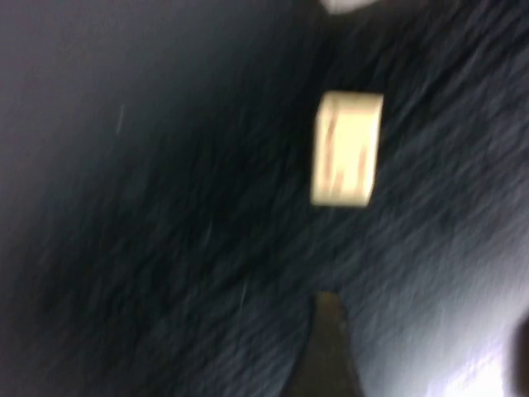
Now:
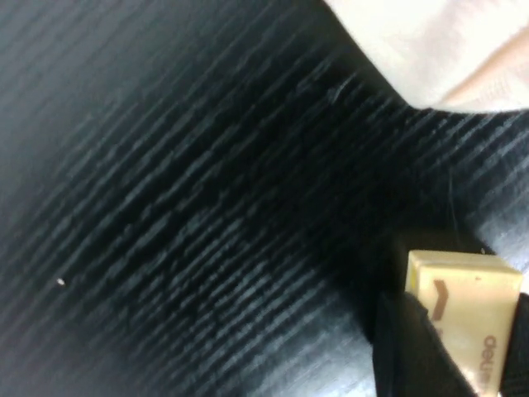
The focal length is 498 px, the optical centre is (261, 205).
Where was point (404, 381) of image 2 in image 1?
on the gripper
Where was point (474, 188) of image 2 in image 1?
[363, 64]
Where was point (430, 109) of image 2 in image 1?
[336, 16]
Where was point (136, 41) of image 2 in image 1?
out of view
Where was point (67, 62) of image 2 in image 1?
out of view
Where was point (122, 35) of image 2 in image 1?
out of view
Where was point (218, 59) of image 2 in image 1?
out of view
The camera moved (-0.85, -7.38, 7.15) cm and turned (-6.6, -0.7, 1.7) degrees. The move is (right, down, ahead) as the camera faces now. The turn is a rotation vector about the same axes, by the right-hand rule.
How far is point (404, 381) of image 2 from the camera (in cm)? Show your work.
In image 1: it moves with the camera, so can't triangulate
Estimated depth ≈ 7.5 cm
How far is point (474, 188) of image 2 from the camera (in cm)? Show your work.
In image 1: (363, 64)
Lens distortion: small
Corrected for the turn = (363, 64) rotated by (6.6, 0.7, -1.7) degrees = (368, -4)
Shift in y = -4 − 188 = -192 px
Pixels from centre = -4 − 205 = -209 px
Depth = (focal length × move down − pixels from centre × move ahead) / shift = (498 × (-7.38) − (-209) × 7.15) / (-192) = (-3675.24 − (-1494.35)) / (-192) = -2180.89 / (-192) = 11.4 cm
